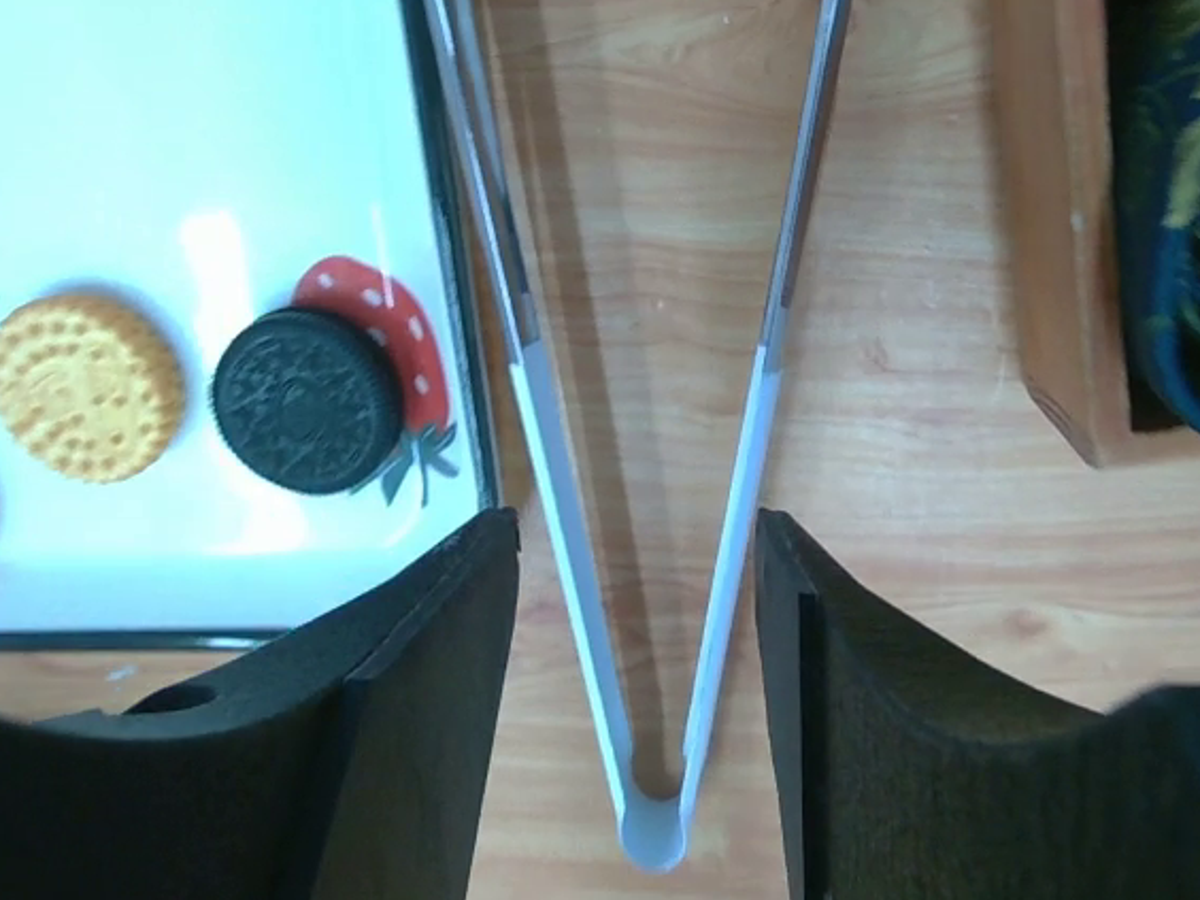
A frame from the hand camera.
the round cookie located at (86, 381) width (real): 48 mm
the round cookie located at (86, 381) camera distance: 227 mm
